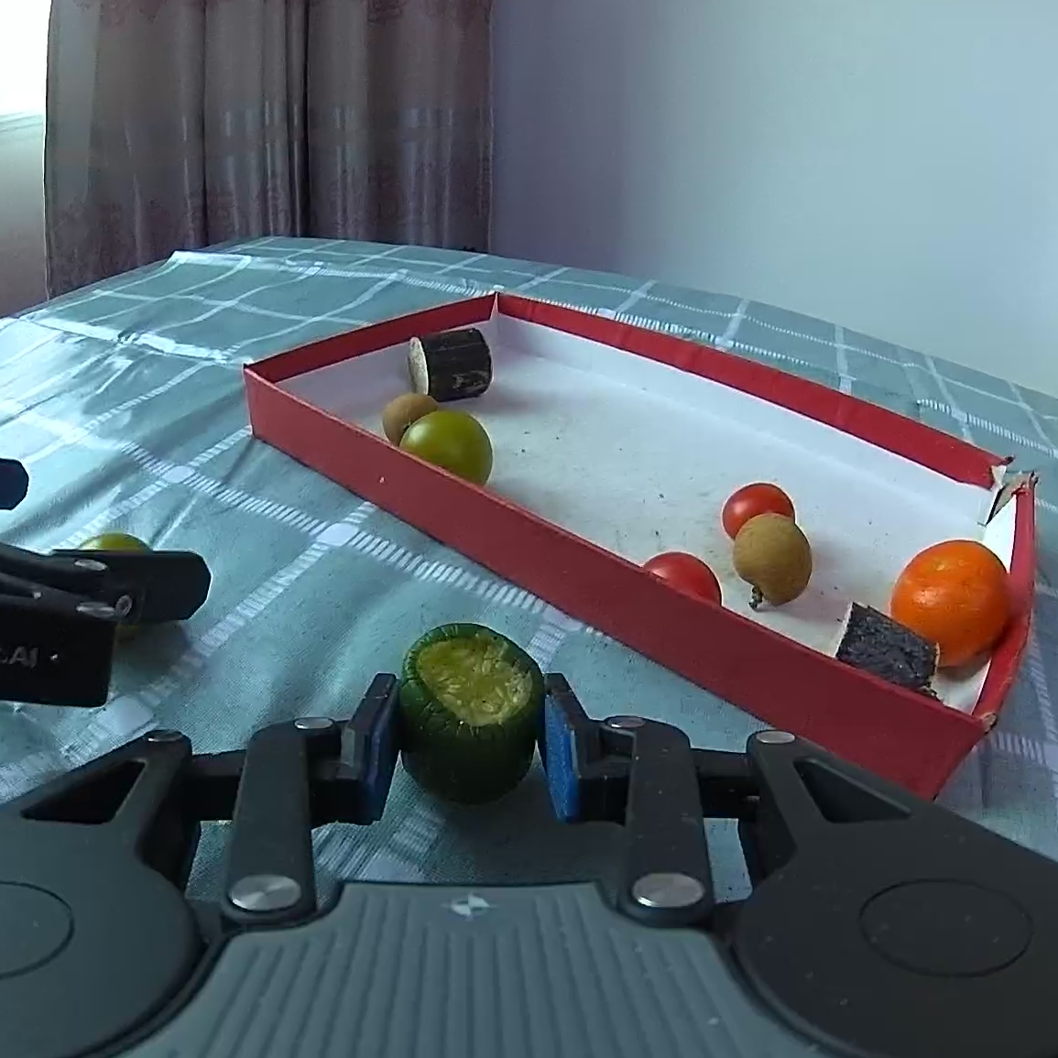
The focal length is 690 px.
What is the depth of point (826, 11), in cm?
72.8
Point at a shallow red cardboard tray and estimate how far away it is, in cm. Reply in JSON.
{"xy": [899, 733], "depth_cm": 14.5}
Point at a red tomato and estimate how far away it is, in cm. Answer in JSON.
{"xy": [758, 497], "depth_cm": 23.7}
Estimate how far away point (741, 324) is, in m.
0.506
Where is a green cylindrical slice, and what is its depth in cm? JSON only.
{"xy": [473, 695], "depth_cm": 12.9}
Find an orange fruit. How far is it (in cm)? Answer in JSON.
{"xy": [951, 593], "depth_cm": 17.5}
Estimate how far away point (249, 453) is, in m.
0.303
